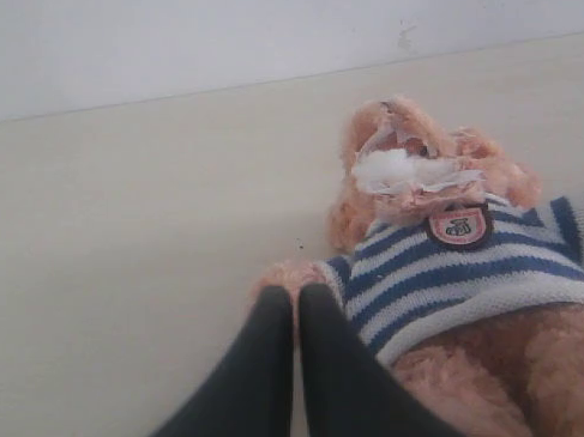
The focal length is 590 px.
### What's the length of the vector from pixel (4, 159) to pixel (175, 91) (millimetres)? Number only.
189

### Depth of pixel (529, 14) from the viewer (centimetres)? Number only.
65.1

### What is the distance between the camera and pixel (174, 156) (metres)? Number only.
0.558

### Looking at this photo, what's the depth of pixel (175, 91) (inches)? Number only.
25.9

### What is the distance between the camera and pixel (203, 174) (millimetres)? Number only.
526

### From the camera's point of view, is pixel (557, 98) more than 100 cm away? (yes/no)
no

